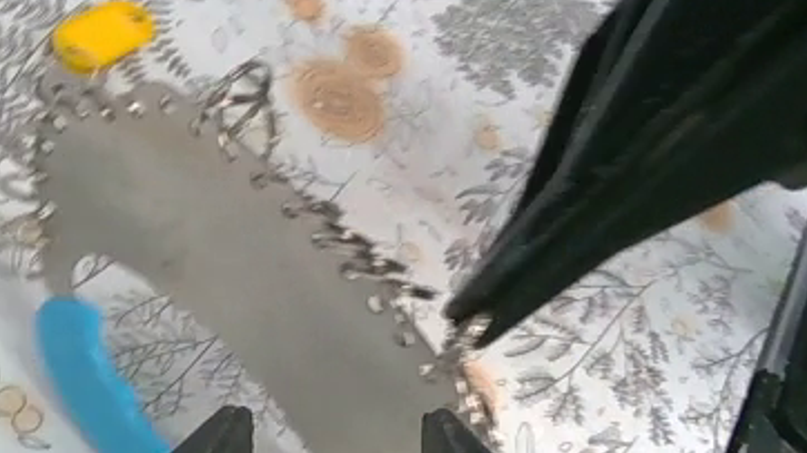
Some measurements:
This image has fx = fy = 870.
- In the real world, how wide is the yellow key located at 108,32? In inches, please.
- Around 1.0 inches across.
- Which is farther from the spot the photo was taken from, the curved grey strap located at 141,193 or the yellow key located at 108,32?
- The yellow key sits farther back.
- distance camera the light-blue strap located at 103,427
In inches, please.
- That's 9.8 inches.
